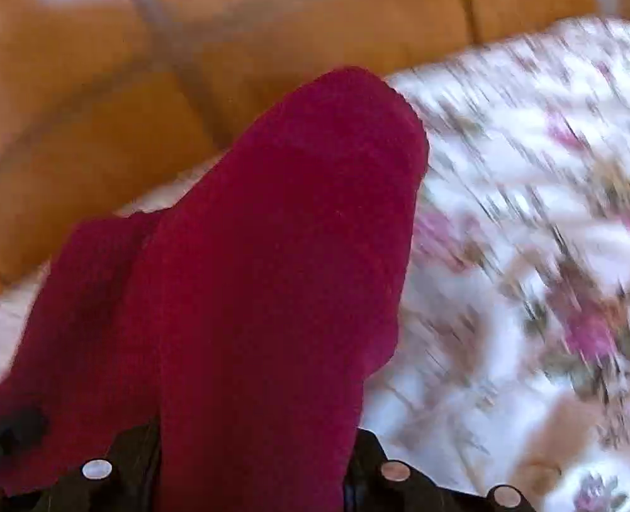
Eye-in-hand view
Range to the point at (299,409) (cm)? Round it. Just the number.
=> 8
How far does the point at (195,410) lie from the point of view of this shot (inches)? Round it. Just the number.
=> 3
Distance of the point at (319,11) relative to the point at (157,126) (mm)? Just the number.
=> 239
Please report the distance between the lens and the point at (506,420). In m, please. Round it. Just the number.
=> 0.15
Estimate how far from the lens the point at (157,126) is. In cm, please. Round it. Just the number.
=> 42
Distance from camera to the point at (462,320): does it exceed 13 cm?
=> Yes.
